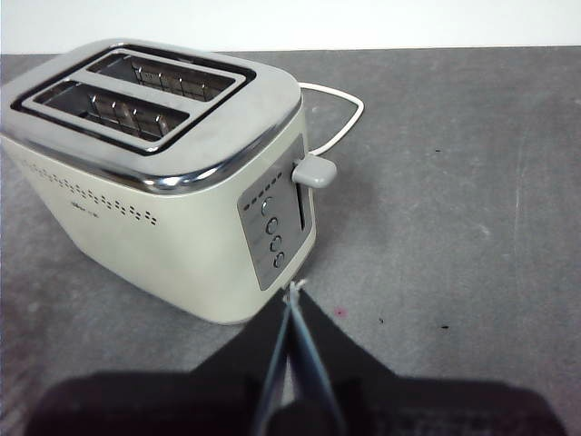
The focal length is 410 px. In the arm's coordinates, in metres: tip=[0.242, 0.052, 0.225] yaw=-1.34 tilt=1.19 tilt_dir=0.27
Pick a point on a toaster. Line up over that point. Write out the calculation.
Toaster: pixel (164, 153)
Going straight down, the gripper lands: below the picture
Offset right in the picture: about -0.083 m
Offset up in the picture: about 0.127 m
Picture right, in the arm's axes = (cos(yaw), sin(yaw)) = (cos(-1.34), sin(-1.34)) = (0.229, -0.973)
Picture up, in the arm's axes = (-sin(yaw), cos(yaw)) = (0.973, 0.229)
Move = offset right * picture right + offset up * picture up = -0.083 * (0.229, -0.973) + 0.127 * (0.973, 0.229) = (0.105, 0.110) m
Goal = tip + move = (0.242, 0.052) + (0.105, 0.110) = (0.347, 0.162) m
Length of the move = sqrt(0.105^2 + 0.110^2) = 0.152 m
Lined up before the move (within 0.02 m)? 0.152 >= 0.02, so no
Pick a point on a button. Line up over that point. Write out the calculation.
Button: pixel (275, 244)
Going straight down, the gripper lands: below the picture
Offset right in the picture: about -0.028 m
Offset up in the picture: about 0.141 m
Picture right, in the arm's axes = (cos(yaw), sin(yaw)) = (cos(-1.34), sin(-1.34)) = (0.229, -0.973)
Picture up, in the arm's axes = (-sin(yaw), cos(yaw)) = (0.973, 0.229)
Move = offset right * picture right + offset up * picture up = -0.028 * (0.229, -0.973) + 0.141 * (0.973, 0.229) = (0.131, 0.060) m
Goal = tip + move = (0.242, 0.052) + (0.131, 0.060) = (0.373, 0.112) m
Length of the move = sqrt(0.131^2 + 0.060^2) = 0.144 m
Lined up before the move (within 0.02 m)? 0.144 >= 0.02, so no
